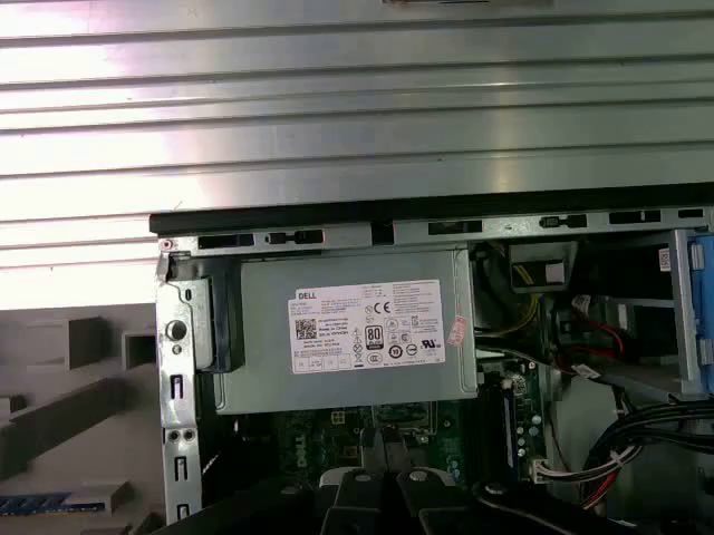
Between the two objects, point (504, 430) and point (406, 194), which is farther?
point (406, 194)

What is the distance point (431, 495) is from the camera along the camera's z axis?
0.102m

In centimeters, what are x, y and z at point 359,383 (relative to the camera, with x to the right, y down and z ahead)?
(0.1, 5.6, 22.3)

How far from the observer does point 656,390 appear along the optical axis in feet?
0.801

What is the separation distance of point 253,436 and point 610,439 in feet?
0.829

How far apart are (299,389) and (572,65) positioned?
37.7cm

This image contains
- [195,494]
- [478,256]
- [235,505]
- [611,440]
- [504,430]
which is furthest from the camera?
[478,256]

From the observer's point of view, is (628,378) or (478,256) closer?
(628,378)

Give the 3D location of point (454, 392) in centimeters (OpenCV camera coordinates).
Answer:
(4.9, 6.1, 22.4)

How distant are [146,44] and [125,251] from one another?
7.27 inches

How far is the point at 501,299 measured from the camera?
0.379m

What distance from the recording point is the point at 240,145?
38.6 centimetres

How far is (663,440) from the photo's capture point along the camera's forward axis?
29.2 cm

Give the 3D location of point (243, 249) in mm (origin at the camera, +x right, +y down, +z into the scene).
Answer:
(-55, -12, 214)

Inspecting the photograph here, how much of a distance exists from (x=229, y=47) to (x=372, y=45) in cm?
12.7

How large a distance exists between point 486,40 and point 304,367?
0.341 meters

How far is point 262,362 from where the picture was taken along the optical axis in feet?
0.728

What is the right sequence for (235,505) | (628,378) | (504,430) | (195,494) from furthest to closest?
(504,430)
(628,378)
(195,494)
(235,505)

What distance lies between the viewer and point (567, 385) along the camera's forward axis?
14.76 inches

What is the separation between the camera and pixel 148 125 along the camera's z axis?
15.12 inches

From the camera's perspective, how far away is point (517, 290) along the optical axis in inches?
9.20

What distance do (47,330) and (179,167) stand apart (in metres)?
0.177
